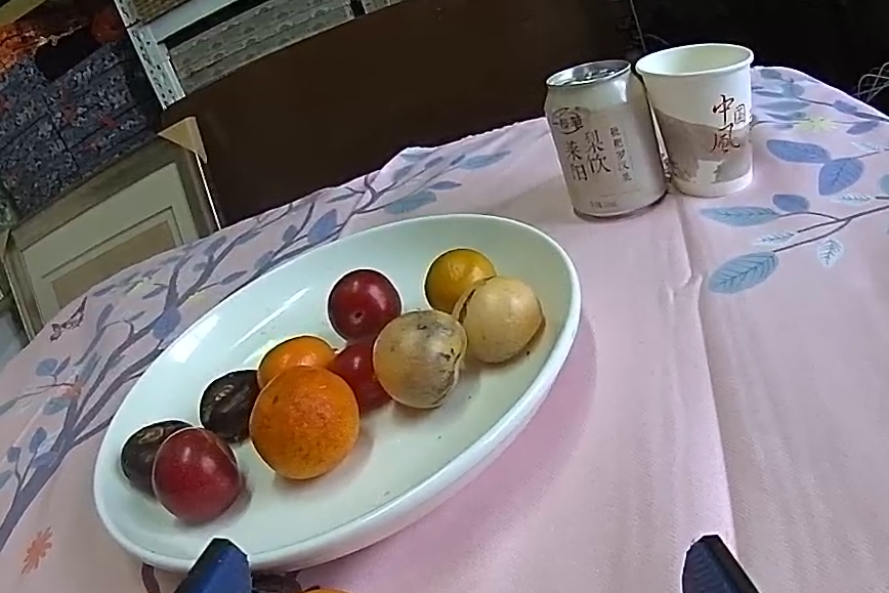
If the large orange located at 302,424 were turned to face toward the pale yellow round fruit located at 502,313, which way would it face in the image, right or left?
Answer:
Right.
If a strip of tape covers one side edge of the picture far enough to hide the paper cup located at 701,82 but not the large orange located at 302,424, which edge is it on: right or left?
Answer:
Right.
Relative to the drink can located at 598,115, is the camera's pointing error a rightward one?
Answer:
No.
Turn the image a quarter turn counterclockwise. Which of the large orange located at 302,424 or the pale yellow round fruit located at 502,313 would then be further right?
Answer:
The large orange.
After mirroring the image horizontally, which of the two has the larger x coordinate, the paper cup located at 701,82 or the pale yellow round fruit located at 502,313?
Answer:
The pale yellow round fruit.
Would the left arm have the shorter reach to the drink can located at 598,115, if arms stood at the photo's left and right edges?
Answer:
No.
